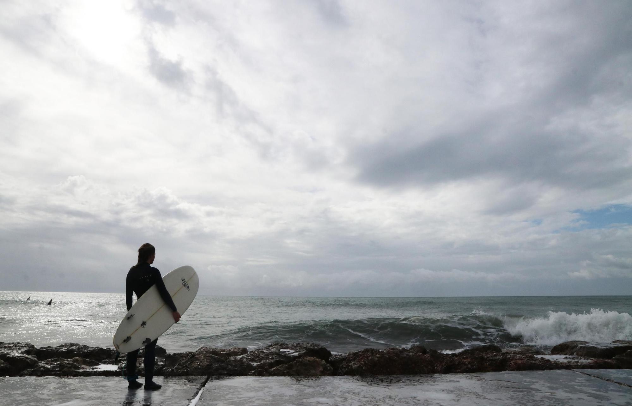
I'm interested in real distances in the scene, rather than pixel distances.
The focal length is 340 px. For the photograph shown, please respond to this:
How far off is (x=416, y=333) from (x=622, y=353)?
7.18m

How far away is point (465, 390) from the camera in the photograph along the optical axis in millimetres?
3648

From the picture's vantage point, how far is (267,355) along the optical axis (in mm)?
6273

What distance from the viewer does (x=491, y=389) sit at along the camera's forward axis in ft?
12.2

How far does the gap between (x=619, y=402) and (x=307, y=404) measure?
2.97 metres

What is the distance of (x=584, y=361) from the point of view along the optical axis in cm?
532

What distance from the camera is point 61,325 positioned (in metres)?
17.7

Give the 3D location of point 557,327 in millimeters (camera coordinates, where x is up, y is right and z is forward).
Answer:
(-5590, 10805, 15086)

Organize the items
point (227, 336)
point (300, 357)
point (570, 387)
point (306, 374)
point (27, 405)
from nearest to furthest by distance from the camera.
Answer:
point (27, 405) < point (570, 387) < point (306, 374) < point (300, 357) < point (227, 336)

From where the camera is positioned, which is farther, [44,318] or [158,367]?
[44,318]

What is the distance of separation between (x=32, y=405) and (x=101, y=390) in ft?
2.14

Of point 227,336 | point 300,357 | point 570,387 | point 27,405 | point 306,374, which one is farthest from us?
point 227,336

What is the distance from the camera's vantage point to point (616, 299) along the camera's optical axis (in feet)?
226

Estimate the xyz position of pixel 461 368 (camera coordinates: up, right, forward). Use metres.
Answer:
(-2.58, 2.27, 5.25)

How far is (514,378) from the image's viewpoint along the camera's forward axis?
13.6 ft

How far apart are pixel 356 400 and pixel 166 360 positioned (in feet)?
12.9

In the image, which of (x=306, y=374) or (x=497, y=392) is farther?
(x=306, y=374)

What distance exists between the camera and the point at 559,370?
4617 millimetres

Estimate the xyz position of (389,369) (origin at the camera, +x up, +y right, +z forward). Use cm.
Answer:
(-236, 104, 477)

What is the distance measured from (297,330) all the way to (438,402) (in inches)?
457

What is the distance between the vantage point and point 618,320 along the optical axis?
49.2ft

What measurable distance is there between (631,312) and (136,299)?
44.2m

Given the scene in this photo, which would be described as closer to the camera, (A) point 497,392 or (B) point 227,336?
(A) point 497,392
